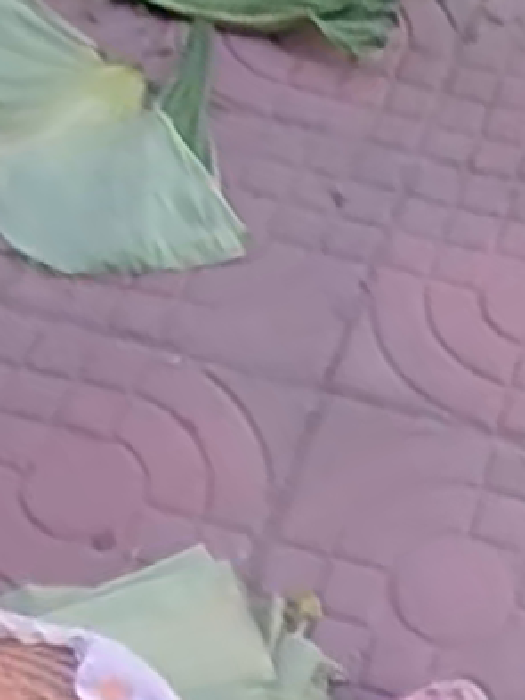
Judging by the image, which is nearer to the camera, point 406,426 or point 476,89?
point 406,426

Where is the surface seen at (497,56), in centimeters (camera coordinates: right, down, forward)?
(24.8, -30.9, 137.6)

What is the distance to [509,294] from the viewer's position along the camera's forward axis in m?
1.152

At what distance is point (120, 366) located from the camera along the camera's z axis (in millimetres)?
1096

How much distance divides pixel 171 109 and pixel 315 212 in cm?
17.9

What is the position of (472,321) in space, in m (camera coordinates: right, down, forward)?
(0.182, -0.025, 1.116)

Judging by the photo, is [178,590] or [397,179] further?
[397,179]

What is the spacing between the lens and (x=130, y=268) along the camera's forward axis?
1155mm

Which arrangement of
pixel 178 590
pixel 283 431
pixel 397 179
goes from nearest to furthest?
pixel 178 590 < pixel 283 431 < pixel 397 179

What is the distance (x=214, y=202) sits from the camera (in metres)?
1.210

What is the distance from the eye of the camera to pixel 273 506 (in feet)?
3.355

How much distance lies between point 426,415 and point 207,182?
0.310 metres

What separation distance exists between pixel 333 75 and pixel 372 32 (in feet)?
0.203

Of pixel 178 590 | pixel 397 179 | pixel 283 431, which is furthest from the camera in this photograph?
pixel 397 179

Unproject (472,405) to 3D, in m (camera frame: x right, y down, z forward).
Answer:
(0.177, 0.046, 1.080)

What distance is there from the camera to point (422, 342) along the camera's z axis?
1.104 meters

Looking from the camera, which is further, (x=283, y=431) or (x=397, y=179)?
(x=397, y=179)

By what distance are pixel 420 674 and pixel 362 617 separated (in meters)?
0.062

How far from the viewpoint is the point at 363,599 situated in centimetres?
97.3

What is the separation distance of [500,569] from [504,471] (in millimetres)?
91

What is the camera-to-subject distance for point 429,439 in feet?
3.489

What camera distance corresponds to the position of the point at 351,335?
110.4cm

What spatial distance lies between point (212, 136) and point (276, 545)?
0.439 meters
